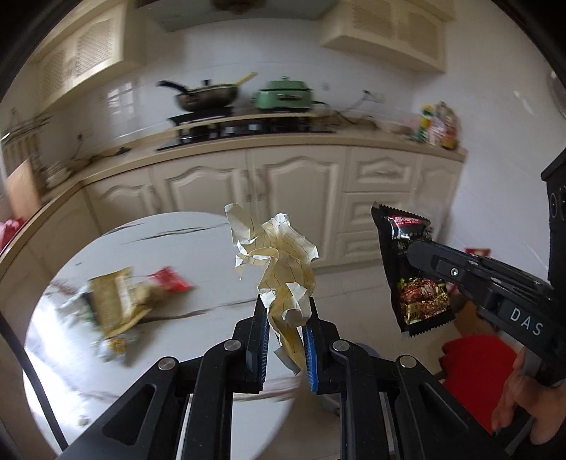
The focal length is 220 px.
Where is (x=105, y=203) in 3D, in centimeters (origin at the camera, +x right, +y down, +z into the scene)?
(-79.5, -20.2, 72.4)

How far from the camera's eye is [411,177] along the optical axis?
3.017 ft

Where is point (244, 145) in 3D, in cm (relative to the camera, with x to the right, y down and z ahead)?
(-14.1, -37.3, 72.3)

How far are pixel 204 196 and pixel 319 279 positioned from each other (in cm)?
73.4

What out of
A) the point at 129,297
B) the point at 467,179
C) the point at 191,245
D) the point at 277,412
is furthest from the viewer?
the point at 467,179

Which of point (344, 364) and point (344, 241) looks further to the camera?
point (344, 241)

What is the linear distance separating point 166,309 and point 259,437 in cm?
20.0

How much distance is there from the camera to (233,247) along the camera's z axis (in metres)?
0.357

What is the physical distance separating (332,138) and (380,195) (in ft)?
1.268

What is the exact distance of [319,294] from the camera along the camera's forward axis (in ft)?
3.601

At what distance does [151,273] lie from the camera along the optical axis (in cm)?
31.1

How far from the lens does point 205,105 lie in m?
0.716

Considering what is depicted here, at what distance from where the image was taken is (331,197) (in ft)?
3.061

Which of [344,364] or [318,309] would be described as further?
[318,309]

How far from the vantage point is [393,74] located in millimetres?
963

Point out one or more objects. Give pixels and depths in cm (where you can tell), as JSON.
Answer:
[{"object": "counter", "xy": [198, 255], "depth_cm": 34.6}, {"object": "yellow packet", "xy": [117, 301], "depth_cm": 23.8}, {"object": "crumpled paper", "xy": [278, 255]}]

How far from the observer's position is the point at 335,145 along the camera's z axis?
0.781 metres

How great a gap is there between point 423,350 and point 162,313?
1065 millimetres
